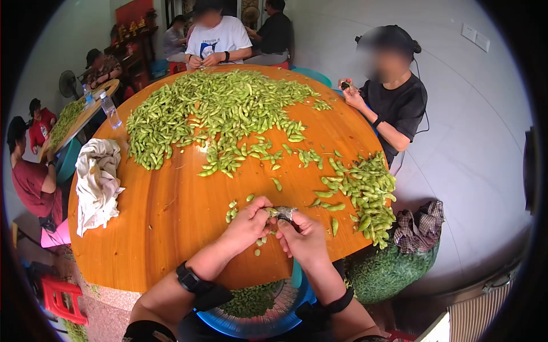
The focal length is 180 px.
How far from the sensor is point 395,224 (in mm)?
682

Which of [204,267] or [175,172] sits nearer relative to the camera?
[204,267]

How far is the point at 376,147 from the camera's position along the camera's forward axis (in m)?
0.56

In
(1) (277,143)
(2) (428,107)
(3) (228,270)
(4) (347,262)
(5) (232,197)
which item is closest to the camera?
(3) (228,270)

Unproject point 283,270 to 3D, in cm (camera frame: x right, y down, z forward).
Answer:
(2.5, 20.0, 30.9)

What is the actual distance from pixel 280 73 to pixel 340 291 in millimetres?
993

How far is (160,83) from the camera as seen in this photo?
78.4cm

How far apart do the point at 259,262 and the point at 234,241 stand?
0.09 metres

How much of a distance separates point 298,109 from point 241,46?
0.74 m

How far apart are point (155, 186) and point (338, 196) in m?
0.48

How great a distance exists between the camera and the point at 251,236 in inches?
10.83

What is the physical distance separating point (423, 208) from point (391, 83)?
69.3cm

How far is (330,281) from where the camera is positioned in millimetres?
233

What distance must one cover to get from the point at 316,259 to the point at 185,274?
0.705 feet

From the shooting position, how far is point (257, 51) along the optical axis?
5.859 feet

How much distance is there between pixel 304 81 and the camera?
0.83 m

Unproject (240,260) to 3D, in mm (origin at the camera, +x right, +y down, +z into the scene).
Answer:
(-59, 178, 312)

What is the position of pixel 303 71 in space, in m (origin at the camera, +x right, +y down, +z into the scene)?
(0.365, -1.110, 1.710)

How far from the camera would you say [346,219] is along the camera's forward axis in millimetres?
384

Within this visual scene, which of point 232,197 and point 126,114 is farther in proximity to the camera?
point 126,114

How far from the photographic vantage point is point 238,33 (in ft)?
2.87

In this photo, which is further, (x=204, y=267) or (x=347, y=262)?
(x=347, y=262)

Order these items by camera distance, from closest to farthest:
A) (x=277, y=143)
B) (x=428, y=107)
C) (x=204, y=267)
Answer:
1. (x=204, y=267)
2. (x=277, y=143)
3. (x=428, y=107)
